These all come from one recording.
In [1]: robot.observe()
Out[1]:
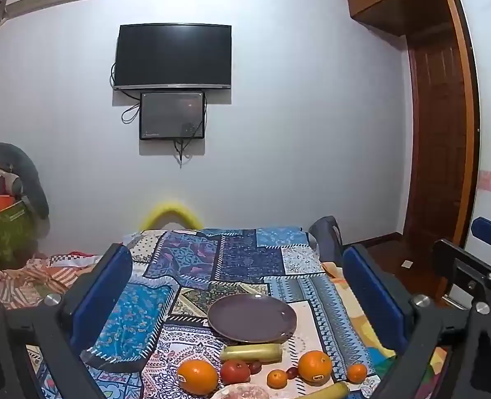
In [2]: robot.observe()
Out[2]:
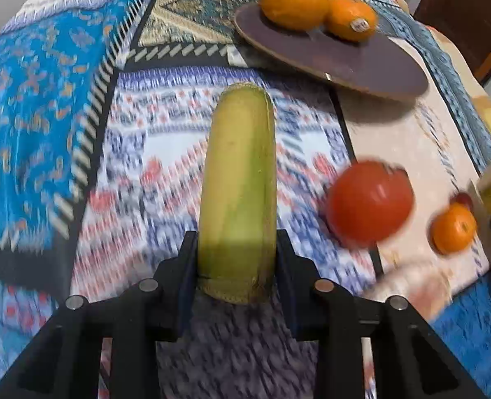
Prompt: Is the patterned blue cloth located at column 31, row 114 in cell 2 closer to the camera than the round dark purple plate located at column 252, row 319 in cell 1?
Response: yes

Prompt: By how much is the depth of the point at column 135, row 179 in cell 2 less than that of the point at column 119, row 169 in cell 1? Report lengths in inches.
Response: 51.6

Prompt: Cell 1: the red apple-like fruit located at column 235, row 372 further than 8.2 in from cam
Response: yes

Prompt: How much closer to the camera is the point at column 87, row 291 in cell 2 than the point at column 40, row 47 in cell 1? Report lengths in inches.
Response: 38.4

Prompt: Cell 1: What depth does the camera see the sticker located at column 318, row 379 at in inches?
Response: 13.3

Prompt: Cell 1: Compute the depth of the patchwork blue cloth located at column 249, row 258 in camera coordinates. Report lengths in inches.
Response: 32.5

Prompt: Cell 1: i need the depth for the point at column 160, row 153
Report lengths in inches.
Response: 59.1

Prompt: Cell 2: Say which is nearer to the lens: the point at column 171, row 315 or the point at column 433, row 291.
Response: point at column 171, row 315

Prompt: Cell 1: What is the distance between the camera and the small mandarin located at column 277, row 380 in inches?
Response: 13.3

